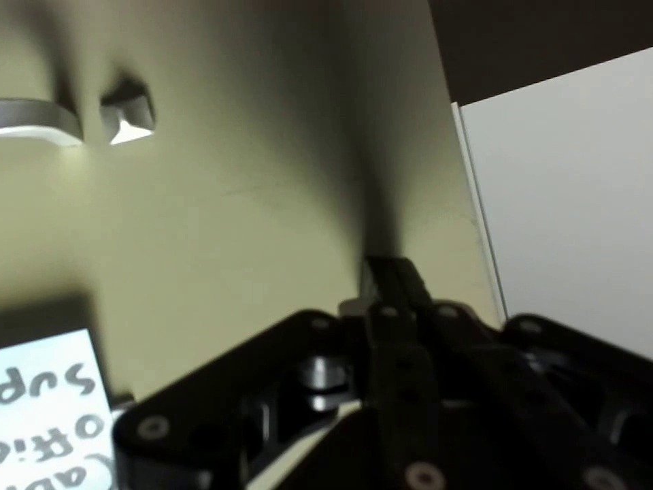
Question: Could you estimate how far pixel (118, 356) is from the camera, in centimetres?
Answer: 15.8 centimetres

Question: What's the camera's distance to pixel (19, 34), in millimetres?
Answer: 152 millimetres

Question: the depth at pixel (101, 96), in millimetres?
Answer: 157 millimetres

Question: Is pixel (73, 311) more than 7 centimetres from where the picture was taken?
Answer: yes

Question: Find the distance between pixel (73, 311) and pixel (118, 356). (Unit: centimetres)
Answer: 2.1 centimetres

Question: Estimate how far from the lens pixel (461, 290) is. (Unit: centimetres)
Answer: 17.7 centimetres

